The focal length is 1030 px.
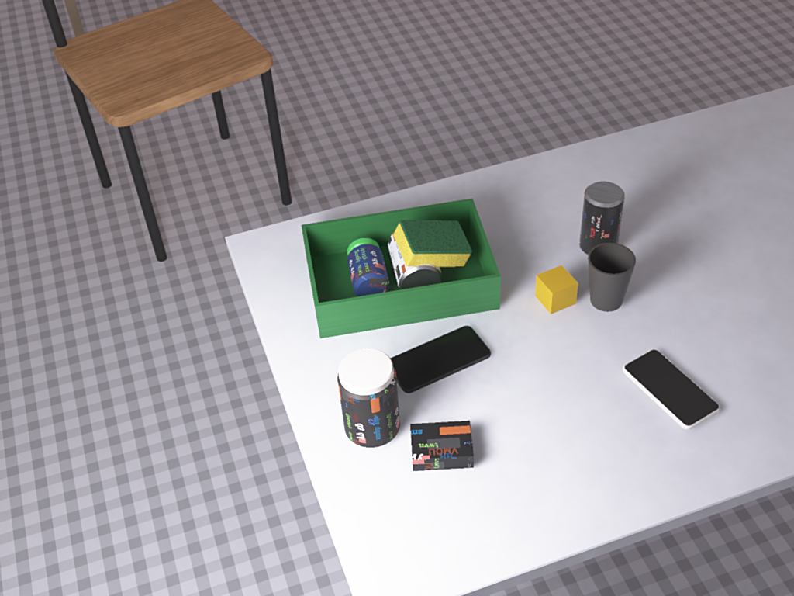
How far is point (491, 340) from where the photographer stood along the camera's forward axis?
1654 mm

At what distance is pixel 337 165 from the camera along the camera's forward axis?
116.79 inches

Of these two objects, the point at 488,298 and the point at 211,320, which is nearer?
the point at 488,298

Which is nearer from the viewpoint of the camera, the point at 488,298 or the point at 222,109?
the point at 488,298

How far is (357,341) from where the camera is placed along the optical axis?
166.7 centimetres

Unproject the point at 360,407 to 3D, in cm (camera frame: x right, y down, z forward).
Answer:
(-5.2, 15.4, 144.4)

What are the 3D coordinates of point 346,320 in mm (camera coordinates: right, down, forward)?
(-82, 35, 1655)

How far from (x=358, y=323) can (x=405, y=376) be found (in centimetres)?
12.9

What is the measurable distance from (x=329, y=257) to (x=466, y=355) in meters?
0.33

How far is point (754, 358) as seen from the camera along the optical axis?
62.98 inches

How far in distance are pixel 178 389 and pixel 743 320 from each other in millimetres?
1314

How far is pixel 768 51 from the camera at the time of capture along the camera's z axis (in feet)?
10.72

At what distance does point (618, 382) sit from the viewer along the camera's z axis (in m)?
1.58

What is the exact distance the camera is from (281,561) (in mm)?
2072

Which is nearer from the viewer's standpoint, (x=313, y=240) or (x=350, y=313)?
(x=350, y=313)

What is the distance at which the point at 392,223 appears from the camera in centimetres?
178.7

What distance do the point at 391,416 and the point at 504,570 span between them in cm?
26.9
